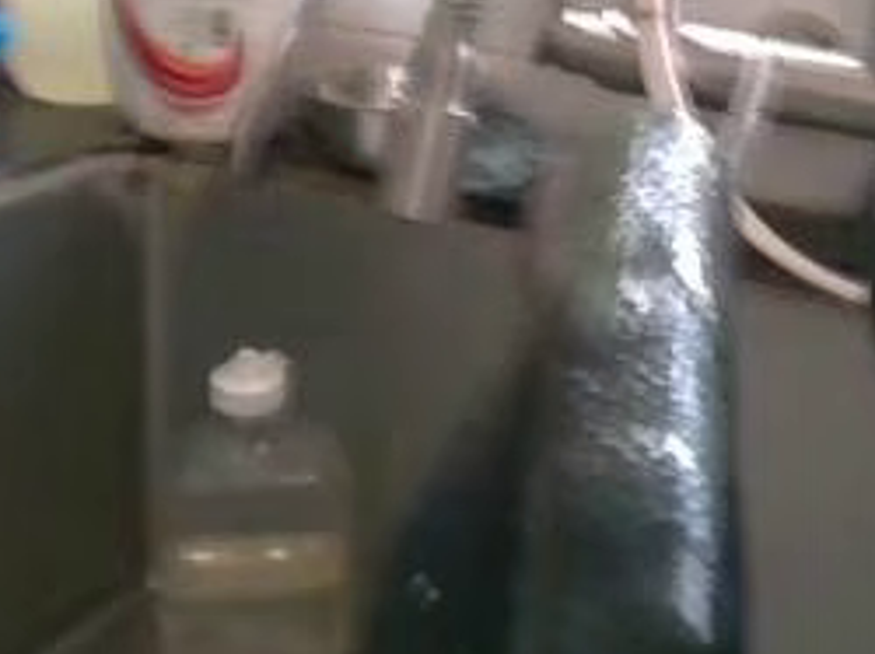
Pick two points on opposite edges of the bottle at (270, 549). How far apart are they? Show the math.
Physical span ≈ 7.9 cm
Endpoints: (152, 549), (348, 549)
Apparent span = 348 - 152 = 196 px
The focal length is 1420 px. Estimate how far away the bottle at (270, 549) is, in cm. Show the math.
Depth = focal length * physical span / apparent span = 1420 * 7.9 / 196 = 57.2 cm
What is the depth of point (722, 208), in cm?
9.0
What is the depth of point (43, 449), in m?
0.592
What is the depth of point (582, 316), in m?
0.072
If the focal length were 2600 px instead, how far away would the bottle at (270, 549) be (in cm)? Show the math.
Depth = focal length * physical span / apparent span = 2600 * 7.9 / 196 = 104.8 cm
